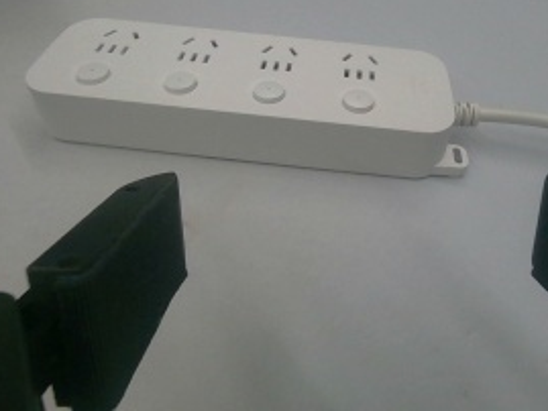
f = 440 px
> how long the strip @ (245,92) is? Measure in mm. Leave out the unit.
199
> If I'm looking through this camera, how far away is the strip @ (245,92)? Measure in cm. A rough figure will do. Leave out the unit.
21
